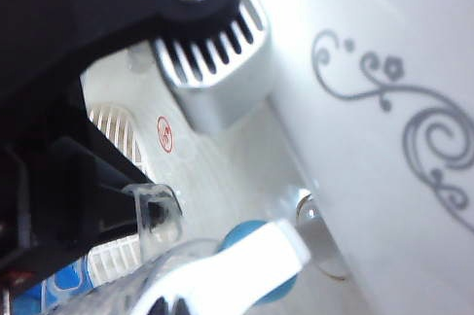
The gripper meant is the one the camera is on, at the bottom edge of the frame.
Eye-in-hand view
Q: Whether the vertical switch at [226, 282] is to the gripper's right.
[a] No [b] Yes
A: b
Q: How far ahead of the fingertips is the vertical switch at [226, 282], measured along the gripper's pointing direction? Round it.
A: 1 centimetre
